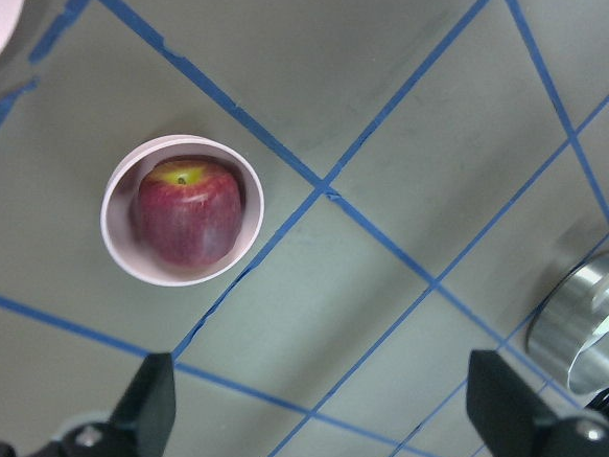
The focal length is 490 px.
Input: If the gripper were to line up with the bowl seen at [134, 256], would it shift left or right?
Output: left
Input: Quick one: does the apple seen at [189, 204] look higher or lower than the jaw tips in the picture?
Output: higher
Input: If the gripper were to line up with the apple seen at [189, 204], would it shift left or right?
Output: left
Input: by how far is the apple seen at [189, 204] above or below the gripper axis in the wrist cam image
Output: up 2.8 centimetres
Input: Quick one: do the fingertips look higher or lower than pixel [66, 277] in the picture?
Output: lower
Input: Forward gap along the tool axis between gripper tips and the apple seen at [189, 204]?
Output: 19.0 centimetres
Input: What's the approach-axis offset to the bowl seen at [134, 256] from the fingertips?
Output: 21.2 centimetres
